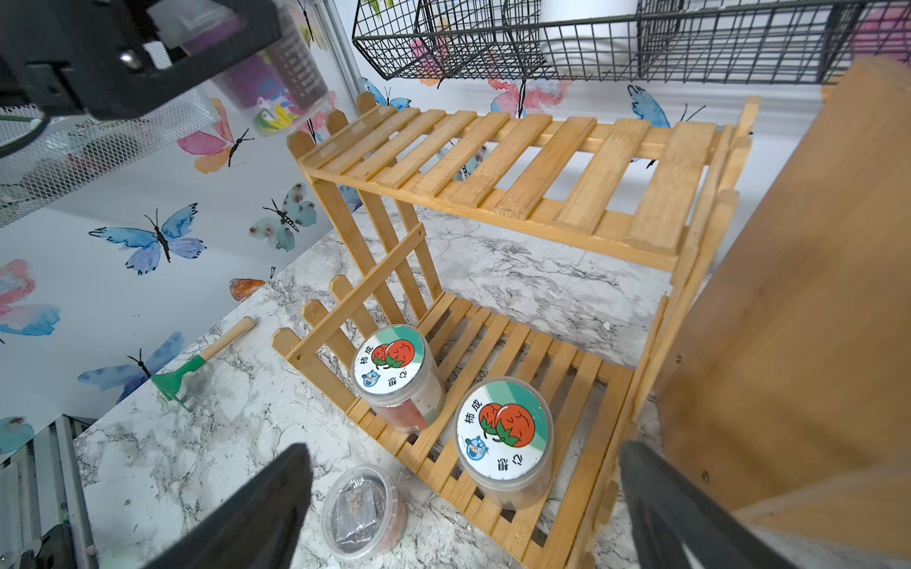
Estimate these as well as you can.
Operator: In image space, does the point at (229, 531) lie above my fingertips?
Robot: Nope.
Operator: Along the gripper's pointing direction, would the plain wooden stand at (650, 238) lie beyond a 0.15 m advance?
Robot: Nope.
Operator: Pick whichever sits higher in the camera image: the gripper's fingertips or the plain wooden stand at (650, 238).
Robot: The plain wooden stand at (650, 238).
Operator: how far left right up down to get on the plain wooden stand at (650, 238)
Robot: Right 0.079 m, up 0.044 m.
